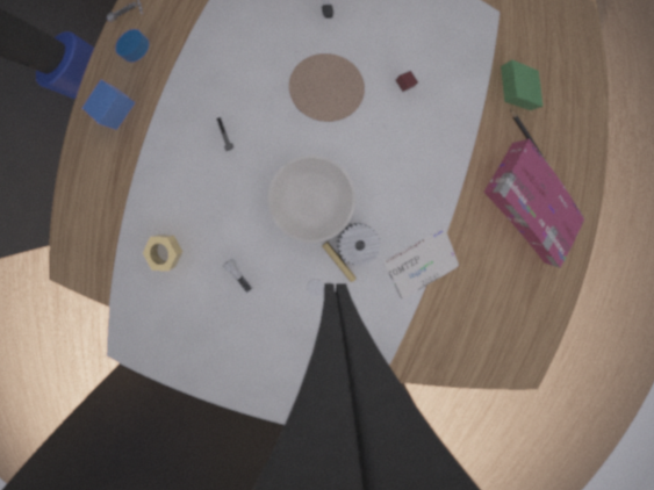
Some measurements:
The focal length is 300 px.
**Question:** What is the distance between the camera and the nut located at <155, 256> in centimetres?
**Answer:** Approximately 30.2cm.

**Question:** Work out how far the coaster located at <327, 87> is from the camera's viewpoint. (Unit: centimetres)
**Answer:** Estimated at 29.5cm.

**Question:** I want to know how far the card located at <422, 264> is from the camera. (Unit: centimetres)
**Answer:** Estimated at 34.0cm.

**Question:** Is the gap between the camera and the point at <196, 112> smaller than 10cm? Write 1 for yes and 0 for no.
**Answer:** 0

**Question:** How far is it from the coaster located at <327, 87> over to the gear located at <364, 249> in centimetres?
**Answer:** The distance is about 18.3cm.

